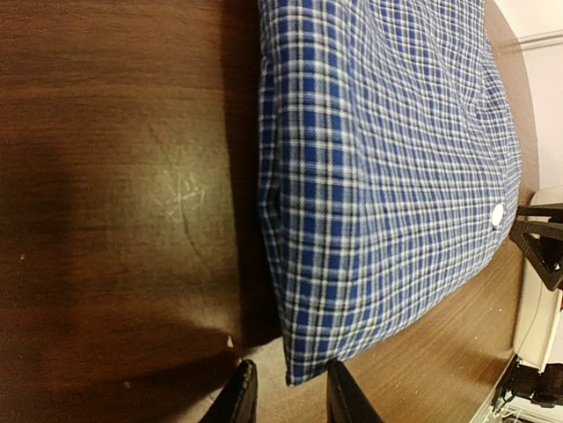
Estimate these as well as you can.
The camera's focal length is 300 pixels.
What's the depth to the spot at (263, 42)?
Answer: It's 0.085 m away.
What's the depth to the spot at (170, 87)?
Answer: It's 0.079 m away.
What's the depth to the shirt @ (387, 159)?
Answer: It's 0.101 m away.
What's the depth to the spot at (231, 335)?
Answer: It's 0.096 m away.
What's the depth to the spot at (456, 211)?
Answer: It's 0.120 m away.
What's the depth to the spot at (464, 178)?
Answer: It's 0.125 m away.
